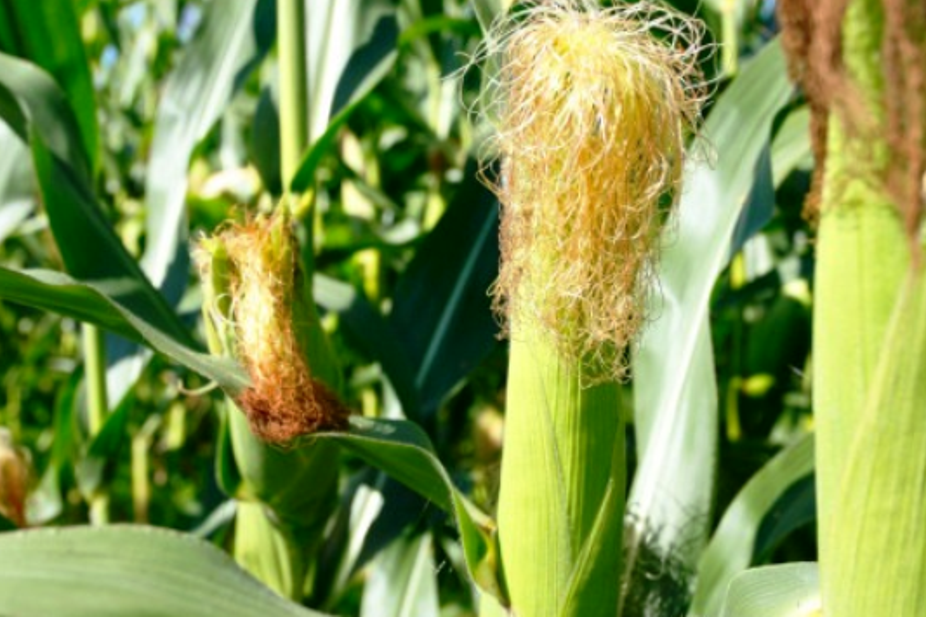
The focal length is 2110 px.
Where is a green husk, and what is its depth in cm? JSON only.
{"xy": [259, 463], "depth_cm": 91.5}
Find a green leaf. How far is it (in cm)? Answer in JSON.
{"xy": [685, 318], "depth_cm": 95.5}
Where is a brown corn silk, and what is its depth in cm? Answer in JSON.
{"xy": [586, 164], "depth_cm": 74.2}
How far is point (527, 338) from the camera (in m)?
0.758
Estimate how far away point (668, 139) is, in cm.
75.7
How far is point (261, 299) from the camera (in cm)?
84.9
